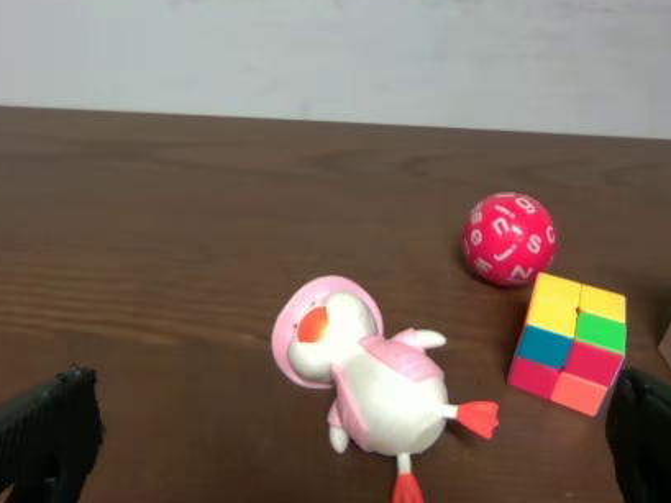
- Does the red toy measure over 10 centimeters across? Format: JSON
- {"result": false}
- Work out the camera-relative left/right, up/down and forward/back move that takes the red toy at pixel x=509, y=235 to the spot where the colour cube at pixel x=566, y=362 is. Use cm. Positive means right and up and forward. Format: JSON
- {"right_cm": 1, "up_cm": -6, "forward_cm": -7}
